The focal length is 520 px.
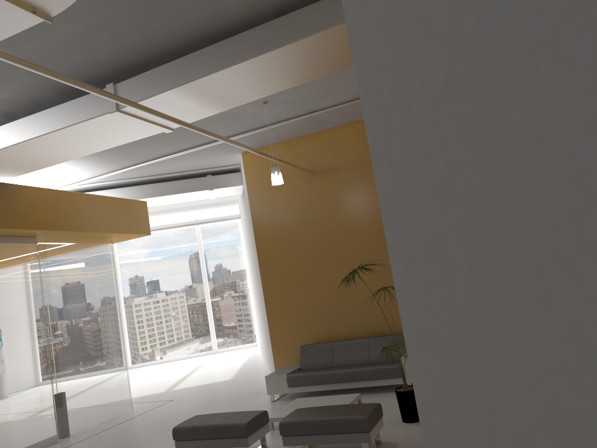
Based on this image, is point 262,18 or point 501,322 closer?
point 501,322

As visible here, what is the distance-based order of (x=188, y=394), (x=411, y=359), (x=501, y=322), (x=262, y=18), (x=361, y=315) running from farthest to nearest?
1. (x=188, y=394)
2. (x=361, y=315)
3. (x=262, y=18)
4. (x=411, y=359)
5. (x=501, y=322)

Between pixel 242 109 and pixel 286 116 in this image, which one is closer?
pixel 242 109

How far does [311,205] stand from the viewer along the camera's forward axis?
31.0ft

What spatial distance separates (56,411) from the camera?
823 centimetres

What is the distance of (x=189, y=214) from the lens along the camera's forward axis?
53.0 ft

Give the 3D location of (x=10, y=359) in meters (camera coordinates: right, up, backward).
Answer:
(-4.28, -2.01, -7.68)

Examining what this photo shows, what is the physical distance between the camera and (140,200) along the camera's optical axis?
11.0m

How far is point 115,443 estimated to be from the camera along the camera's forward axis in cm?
747

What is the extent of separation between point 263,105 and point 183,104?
1995 millimetres

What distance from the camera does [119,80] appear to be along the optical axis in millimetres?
6063

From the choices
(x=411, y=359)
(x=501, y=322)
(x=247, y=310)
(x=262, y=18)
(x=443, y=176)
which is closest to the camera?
(x=501, y=322)

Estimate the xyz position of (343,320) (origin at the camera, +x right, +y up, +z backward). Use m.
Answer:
(0.80, -1.70, -9.12)

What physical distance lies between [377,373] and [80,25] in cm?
598

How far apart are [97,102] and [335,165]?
458cm

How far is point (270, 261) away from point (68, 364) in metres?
3.85

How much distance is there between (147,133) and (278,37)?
8.14 ft

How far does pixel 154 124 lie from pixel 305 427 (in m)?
3.88

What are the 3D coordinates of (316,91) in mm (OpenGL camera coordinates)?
(265, 1913, -7457)

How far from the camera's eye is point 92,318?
9.28m

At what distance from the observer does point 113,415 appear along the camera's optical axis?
9285 millimetres

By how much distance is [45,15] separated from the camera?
12.8 feet

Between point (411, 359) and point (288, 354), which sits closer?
point (411, 359)
